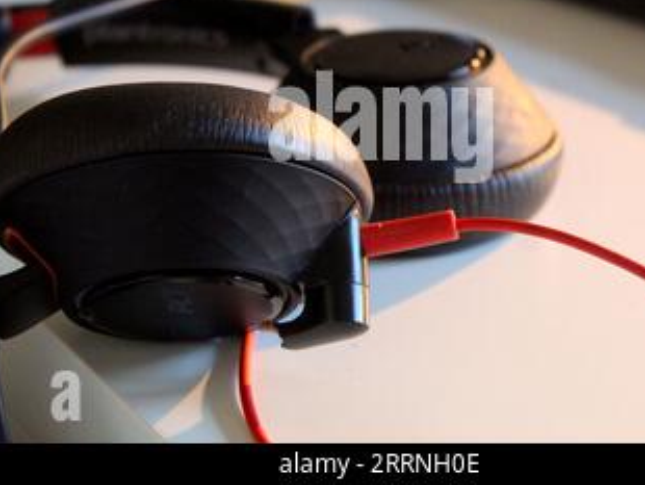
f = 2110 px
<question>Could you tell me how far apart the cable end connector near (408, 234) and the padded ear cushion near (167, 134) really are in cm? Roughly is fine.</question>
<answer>6cm</answer>
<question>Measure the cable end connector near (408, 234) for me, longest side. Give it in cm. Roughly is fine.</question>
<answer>2cm</answer>
